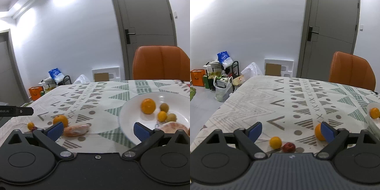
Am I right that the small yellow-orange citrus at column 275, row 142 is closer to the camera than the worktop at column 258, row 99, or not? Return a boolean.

true

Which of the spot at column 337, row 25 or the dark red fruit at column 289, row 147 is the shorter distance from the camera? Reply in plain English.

That's the dark red fruit at column 289, row 147.

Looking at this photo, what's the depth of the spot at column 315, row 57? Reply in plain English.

Looks like 156.5 cm.

